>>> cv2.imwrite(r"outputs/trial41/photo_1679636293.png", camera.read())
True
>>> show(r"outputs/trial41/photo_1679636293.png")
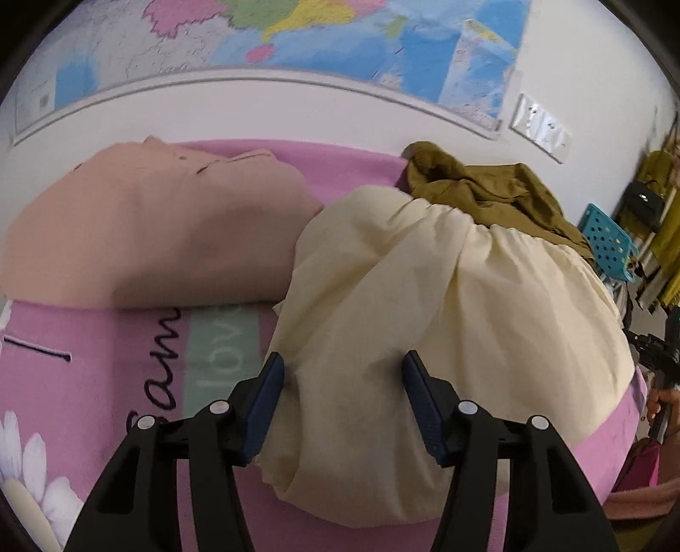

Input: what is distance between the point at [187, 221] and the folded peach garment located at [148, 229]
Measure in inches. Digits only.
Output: 1.1
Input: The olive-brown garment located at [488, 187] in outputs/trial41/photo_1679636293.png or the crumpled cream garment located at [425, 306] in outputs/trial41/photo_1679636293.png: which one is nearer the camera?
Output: crumpled cream garment
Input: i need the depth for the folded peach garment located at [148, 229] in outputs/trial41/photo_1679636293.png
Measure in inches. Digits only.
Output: 5.3
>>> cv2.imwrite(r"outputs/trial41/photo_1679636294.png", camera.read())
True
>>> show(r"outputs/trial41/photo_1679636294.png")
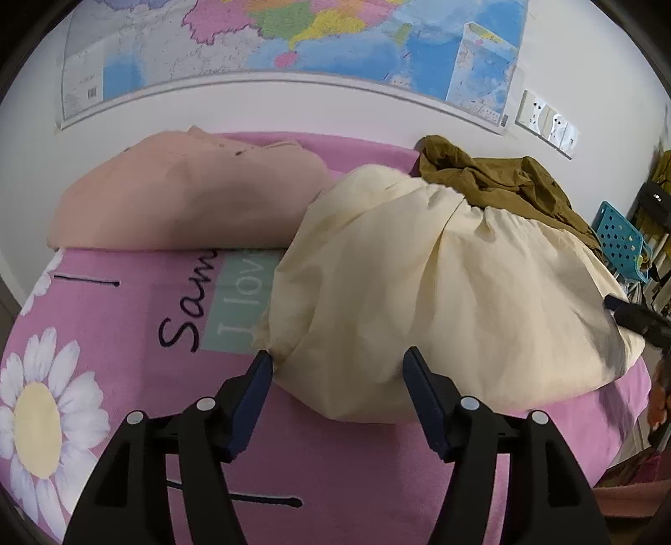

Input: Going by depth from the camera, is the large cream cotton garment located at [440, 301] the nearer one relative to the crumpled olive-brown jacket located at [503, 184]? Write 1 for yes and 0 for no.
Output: 1
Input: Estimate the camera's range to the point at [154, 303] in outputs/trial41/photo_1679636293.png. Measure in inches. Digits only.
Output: 5.5
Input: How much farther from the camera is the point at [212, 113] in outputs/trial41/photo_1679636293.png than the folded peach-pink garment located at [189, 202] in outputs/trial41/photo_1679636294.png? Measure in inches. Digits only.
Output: 2.8
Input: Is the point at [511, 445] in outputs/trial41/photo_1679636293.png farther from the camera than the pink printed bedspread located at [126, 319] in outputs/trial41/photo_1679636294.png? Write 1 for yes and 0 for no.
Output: 0
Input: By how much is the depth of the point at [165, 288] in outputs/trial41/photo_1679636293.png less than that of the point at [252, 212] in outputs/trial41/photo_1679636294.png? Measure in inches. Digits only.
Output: 2.5
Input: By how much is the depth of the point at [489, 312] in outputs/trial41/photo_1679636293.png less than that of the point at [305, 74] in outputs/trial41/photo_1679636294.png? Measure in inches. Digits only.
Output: 6.0
